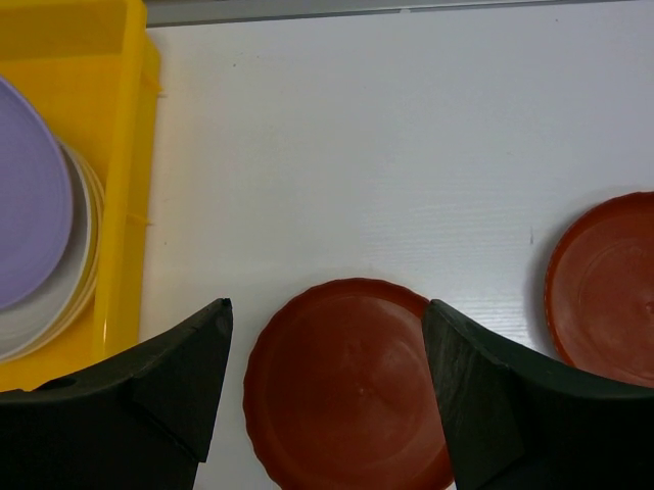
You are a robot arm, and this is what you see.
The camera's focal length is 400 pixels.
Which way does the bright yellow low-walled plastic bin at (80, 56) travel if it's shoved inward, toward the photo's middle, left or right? right
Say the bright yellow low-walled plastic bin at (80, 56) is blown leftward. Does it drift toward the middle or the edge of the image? the edge
